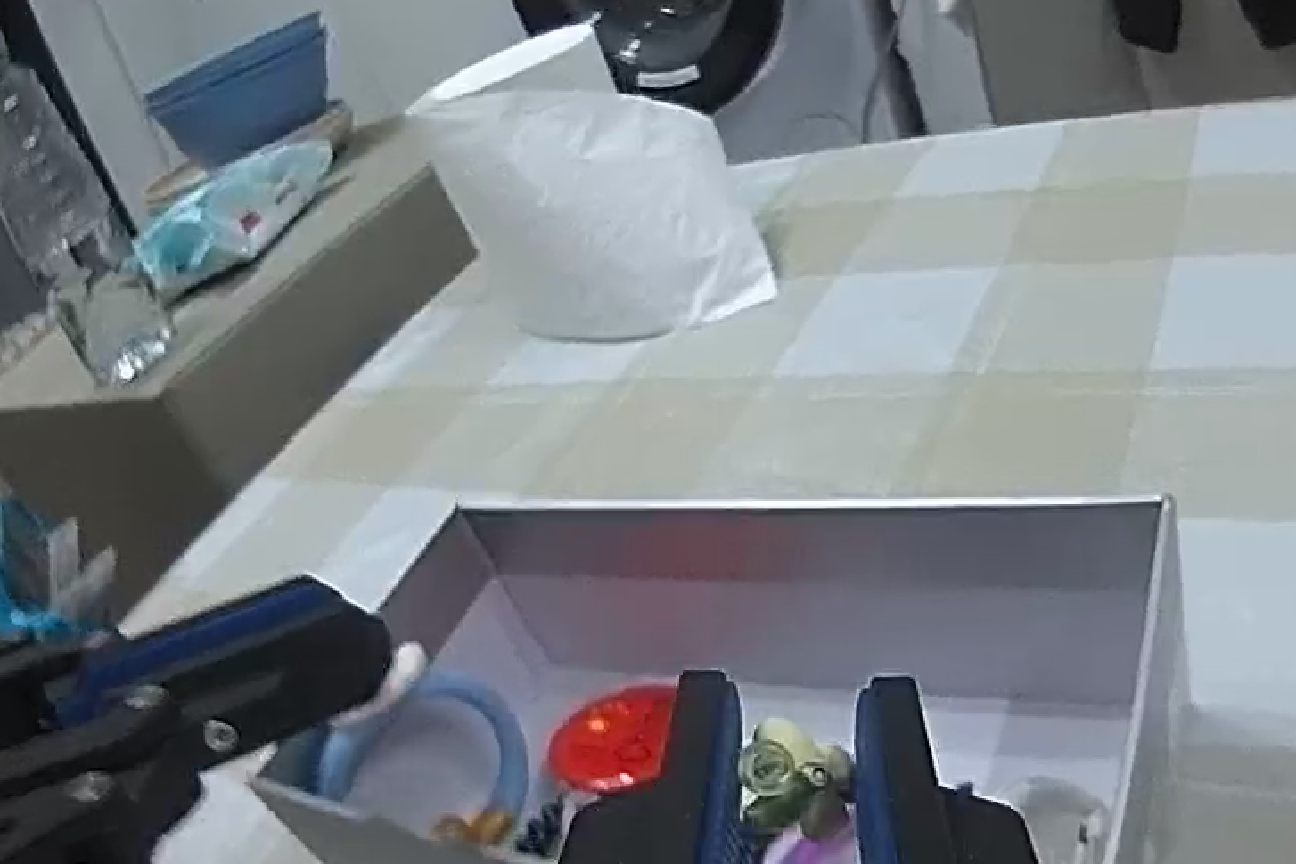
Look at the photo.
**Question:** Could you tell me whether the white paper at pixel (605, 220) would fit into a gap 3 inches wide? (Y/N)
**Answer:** N

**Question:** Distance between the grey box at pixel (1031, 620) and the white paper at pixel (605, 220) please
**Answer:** Approx. 11.6 inches

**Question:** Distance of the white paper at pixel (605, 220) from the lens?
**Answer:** Approx. 18.0 inches

